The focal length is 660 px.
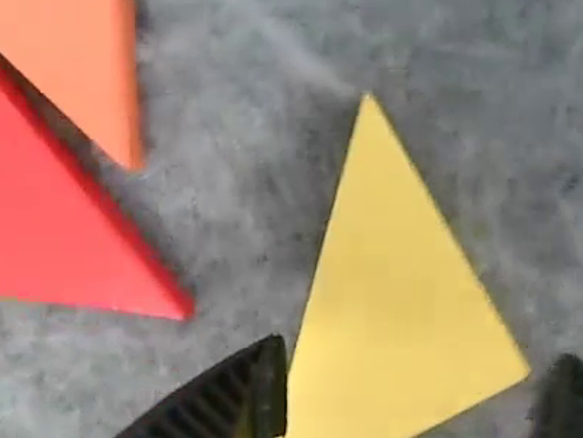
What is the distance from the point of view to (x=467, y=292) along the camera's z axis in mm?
140

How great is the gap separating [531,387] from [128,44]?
0.366 feet

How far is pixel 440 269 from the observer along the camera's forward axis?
0.457ft

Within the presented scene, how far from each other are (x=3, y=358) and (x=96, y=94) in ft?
0.218

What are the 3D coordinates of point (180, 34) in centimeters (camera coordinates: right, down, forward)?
(-2.3, -3.8, 13.7)

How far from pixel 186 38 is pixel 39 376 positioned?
83 mm

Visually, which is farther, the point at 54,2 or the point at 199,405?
the point at 54,2

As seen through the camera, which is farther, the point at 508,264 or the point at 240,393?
the point at 508,264

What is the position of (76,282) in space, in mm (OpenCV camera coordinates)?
(-45, 13, 139)

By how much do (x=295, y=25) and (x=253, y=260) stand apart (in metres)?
0.050

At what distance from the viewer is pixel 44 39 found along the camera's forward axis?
0.432 ft

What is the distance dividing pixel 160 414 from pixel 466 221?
7.4 centimetres

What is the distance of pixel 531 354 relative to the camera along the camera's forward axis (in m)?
0.142

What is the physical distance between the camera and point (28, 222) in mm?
138

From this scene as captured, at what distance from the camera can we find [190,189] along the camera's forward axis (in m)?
0.142

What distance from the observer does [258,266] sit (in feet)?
0.472

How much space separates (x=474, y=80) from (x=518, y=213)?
2.9cm

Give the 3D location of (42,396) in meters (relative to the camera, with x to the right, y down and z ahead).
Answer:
(-0.058, 0.041, 0.154)

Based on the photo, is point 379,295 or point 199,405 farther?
point 379,295

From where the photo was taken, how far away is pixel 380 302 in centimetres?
14.2

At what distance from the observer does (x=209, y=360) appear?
5.84 inches
